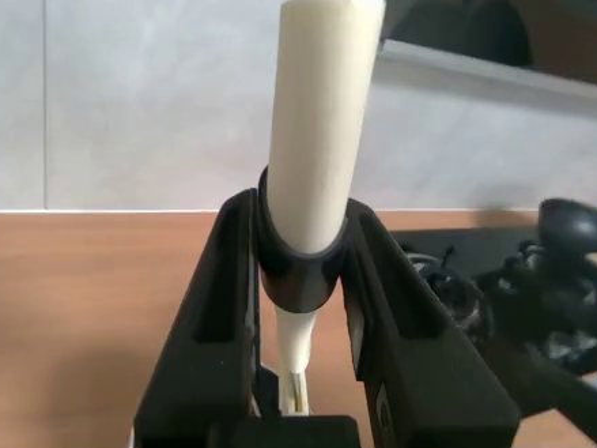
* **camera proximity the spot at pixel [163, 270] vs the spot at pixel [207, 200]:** spot at pixel [163, 270]
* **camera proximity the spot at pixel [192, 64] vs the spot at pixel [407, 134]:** spot at pixel [192, 64]
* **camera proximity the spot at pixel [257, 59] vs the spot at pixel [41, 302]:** spot at pixel [41, 302]
